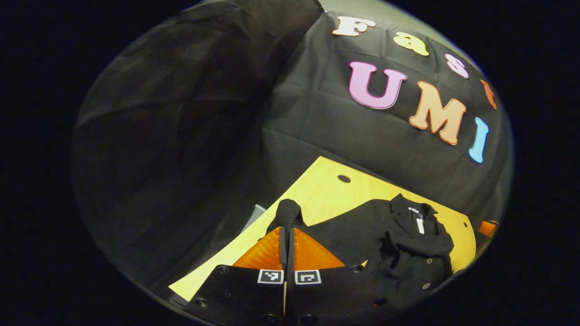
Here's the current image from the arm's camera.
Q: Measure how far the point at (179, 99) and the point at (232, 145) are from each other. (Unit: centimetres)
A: About 35.7 cm apart.
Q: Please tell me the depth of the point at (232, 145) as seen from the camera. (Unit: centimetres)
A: 60.1 cm from the camera.
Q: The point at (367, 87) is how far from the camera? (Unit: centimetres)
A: Close to 59.4 cm.
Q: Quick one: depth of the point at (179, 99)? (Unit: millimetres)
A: 258 mm.
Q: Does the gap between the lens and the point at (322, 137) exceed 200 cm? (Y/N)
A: N
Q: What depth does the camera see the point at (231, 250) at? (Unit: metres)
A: That's 0.190 m.
